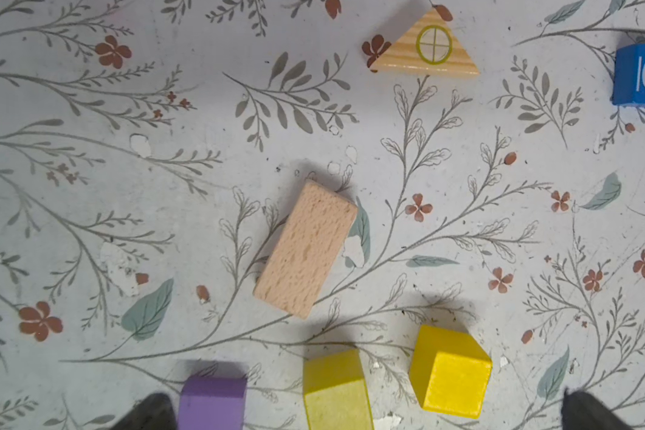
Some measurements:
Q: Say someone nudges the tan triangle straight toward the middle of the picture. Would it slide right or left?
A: left
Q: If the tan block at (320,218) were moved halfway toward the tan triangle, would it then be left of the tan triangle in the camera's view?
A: yes
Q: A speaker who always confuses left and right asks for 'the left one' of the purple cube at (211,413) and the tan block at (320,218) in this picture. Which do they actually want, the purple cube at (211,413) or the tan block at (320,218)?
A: the tan block
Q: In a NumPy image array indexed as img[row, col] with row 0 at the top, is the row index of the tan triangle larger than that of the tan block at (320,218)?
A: no
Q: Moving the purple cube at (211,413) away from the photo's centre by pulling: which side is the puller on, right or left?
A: left
